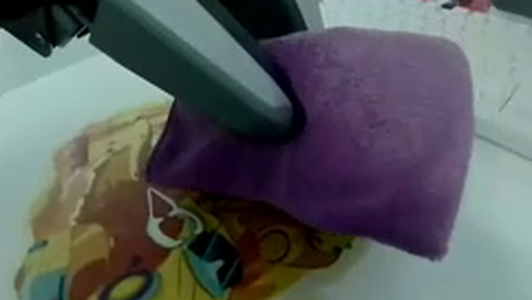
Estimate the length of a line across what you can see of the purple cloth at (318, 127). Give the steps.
Physical size ≈ 7.6 cm
Edges: (294, 219), (345, 27)
Size in pixels = √((345 - 294)² + (219 - 27)²) = 199 px
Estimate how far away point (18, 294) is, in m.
0.13
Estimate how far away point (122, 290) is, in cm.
13.2
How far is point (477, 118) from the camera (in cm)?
18.8
